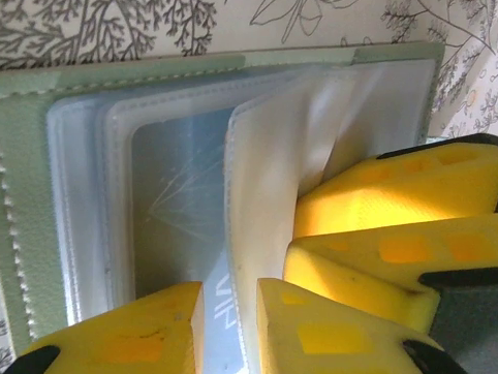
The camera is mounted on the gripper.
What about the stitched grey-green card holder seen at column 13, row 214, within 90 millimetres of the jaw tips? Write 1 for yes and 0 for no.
1

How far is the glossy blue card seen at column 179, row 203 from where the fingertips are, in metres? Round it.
0.03 metres

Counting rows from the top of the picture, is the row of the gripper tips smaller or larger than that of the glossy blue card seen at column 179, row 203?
larger

